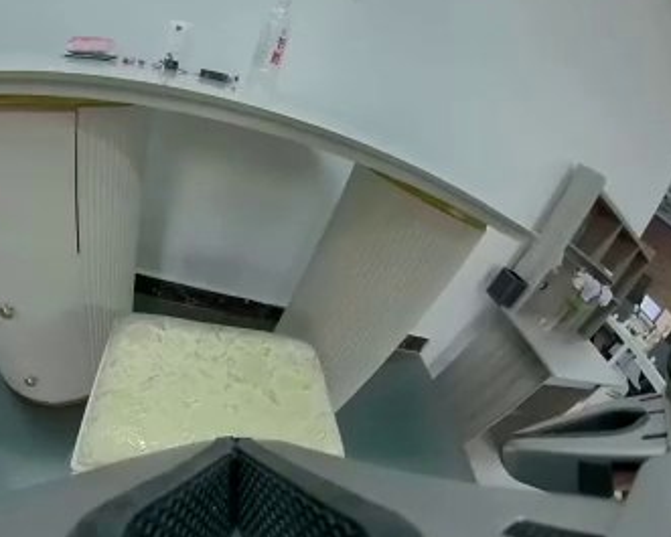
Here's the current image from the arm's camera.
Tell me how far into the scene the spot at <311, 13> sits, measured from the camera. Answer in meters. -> 0.475
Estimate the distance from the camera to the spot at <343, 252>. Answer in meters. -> 0.597
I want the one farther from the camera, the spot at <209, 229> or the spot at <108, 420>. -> spot at <209, 229>
